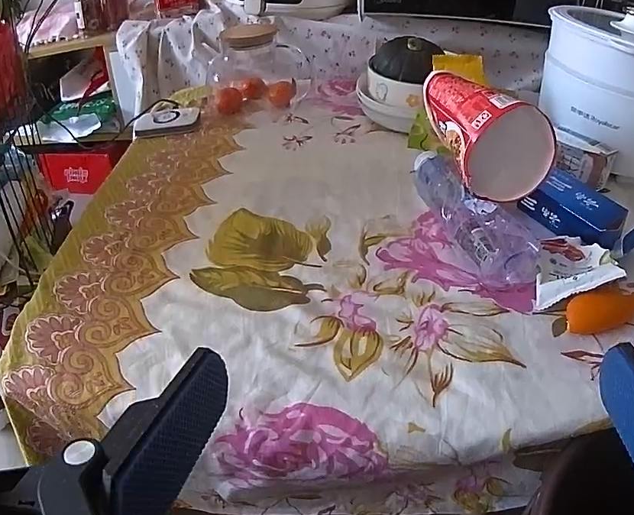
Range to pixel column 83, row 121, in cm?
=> 90.2 cm
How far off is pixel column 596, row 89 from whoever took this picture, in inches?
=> 17.1 in
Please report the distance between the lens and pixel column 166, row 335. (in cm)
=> 36.7 cm
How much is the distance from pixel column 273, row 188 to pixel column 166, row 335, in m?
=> 0.219 m
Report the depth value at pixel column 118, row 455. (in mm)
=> 79 mm
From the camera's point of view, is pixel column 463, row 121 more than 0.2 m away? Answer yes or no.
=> Yes
